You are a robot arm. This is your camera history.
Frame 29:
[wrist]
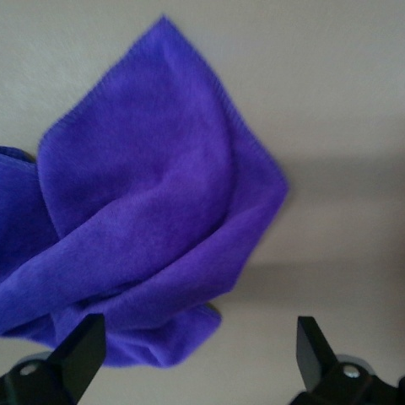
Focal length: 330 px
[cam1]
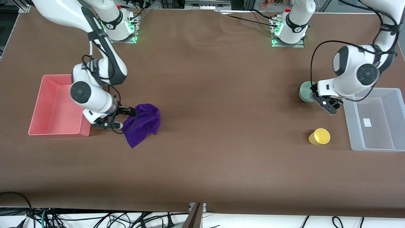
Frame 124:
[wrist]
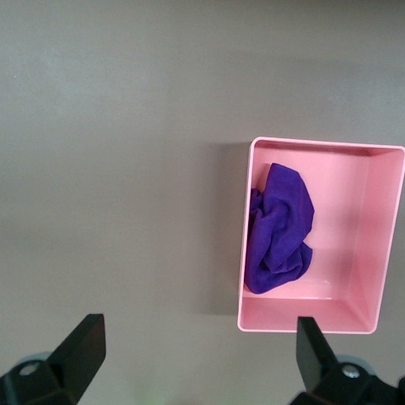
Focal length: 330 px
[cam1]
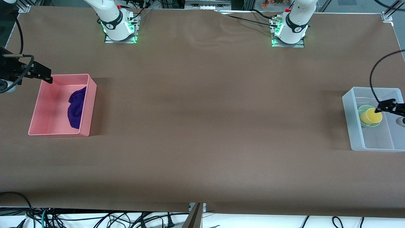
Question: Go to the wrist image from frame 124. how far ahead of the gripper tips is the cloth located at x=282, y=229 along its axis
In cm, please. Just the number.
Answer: 41.0

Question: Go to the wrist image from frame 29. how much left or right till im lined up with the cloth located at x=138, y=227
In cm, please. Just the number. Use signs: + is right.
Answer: -4.2

